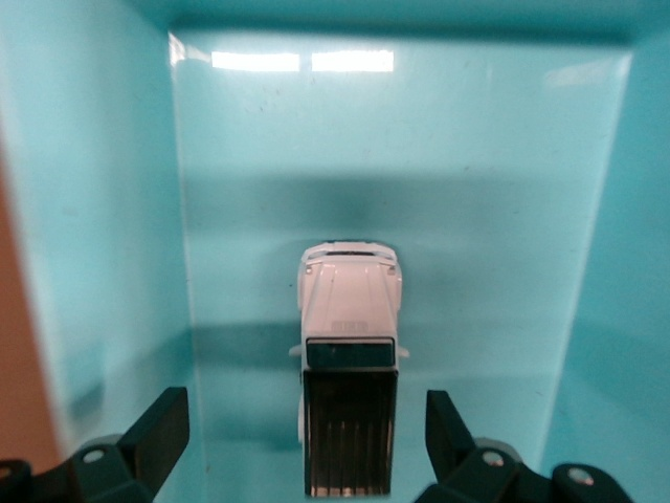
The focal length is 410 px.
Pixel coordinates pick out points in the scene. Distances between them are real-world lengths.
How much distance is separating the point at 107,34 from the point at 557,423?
300mm

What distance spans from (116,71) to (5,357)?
18.7cm

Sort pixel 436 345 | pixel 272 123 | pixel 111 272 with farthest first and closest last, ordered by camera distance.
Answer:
pixel 436 345 > pixel 272 123 > pixel 111 272

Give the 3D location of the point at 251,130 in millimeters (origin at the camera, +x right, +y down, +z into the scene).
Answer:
(-42, -61, 200)

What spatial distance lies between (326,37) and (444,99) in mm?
64

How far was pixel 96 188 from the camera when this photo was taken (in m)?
0.140

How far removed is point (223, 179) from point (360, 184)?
2.77 inches

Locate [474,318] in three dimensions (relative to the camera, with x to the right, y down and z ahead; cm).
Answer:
(7.9, 3.8, 23.4)

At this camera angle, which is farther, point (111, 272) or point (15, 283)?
point (15, 283)

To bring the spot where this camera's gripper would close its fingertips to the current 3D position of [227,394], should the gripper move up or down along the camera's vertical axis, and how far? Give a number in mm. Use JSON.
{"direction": "down", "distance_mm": 26}

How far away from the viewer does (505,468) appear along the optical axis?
0.329ft

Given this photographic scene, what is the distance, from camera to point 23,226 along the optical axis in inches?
4.32

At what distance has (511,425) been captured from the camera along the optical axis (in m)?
0.257

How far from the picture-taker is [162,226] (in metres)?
0.190

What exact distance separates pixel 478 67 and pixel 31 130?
7.17 inches

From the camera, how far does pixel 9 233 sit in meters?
0.211

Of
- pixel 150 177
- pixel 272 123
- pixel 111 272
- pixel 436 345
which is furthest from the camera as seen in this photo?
pixel 436 345

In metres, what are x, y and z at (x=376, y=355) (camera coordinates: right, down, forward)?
(0.017, 0.044, 0.174)

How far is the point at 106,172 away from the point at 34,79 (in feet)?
0.128

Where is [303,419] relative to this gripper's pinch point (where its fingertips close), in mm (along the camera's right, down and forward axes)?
(-5, 15, 16)

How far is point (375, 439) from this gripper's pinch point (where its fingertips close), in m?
0.038

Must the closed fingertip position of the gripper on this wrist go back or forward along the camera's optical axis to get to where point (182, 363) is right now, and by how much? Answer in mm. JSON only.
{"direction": "forward", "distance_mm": 57}

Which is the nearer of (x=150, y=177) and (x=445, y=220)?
(x=150, y=177)

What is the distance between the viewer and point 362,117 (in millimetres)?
200

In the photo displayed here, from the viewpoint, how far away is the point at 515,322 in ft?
0.773

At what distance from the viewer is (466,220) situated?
21.7 centimetres

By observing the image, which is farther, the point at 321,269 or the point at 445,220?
the point at 445,220
